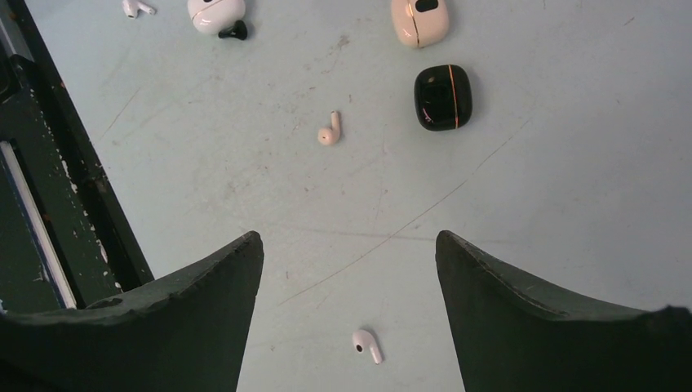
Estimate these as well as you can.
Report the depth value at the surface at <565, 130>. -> 28.0 centimetres
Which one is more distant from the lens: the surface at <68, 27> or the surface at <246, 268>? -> the surface at <68, 27>
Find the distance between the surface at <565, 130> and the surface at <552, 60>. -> 6.0 centimetres
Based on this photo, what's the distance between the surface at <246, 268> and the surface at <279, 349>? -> 20.1 centimetres
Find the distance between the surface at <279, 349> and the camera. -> 29.8 centimetres
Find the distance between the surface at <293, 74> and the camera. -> 32.5 centimetres
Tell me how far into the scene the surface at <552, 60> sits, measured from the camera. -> 28.8 centimetres
